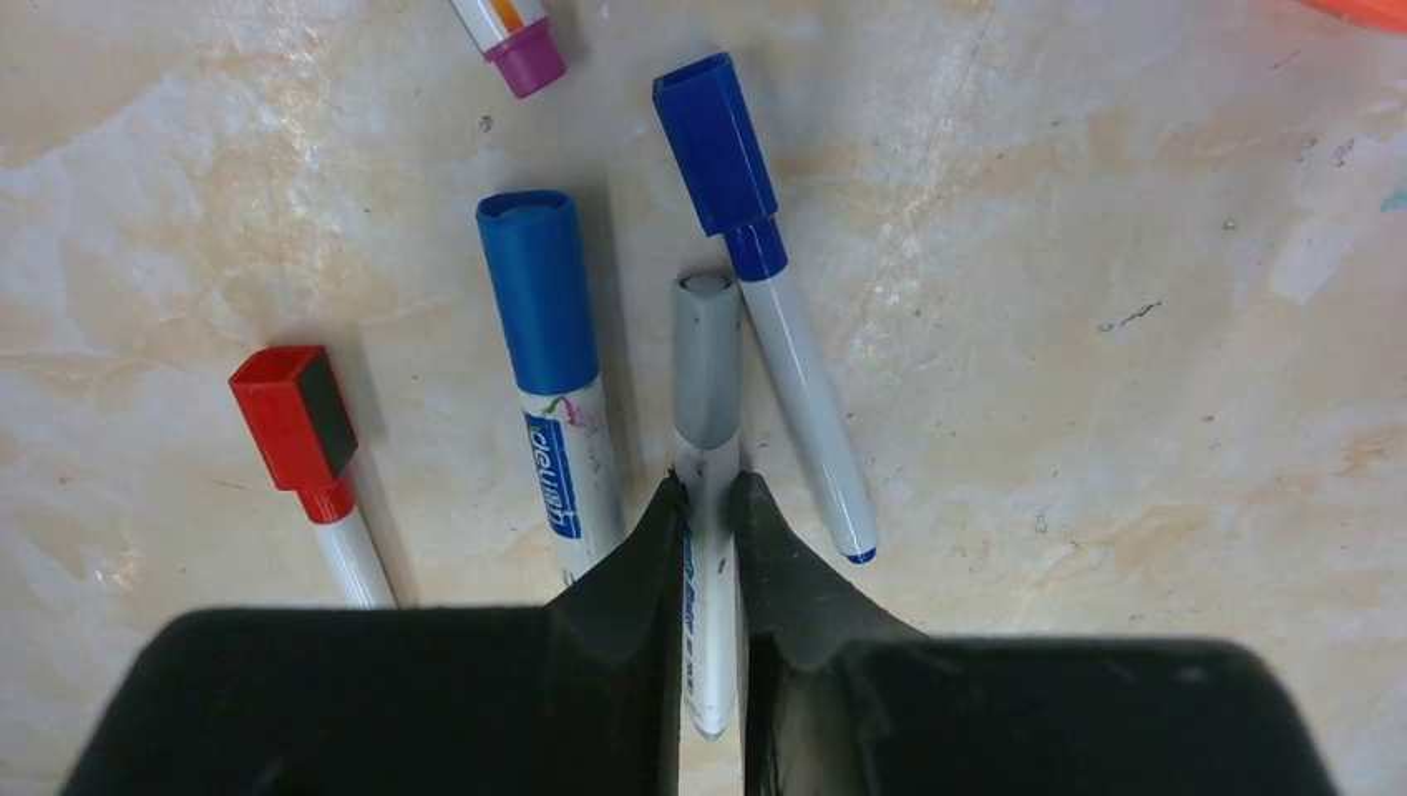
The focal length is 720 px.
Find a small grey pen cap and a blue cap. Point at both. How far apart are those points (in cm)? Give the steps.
Small grey pen cap: at (705, 291), depth ≈ 12.2 cm
Blue cap: at (701, 106), depth ≈ 10.0 cm
Gap across the image ≈ 2.3 cm
Depth gap = 12.2 − 10.0 = 2.2 cm
Total distance = √(gap across the image² + depth gap²) = √(2.3² + 2.2²) = 3.2 cm
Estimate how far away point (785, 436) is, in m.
0.146
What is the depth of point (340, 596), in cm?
16.2
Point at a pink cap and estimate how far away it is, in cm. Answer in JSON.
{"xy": [530, 62], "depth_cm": 9.9}
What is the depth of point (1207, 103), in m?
0.116
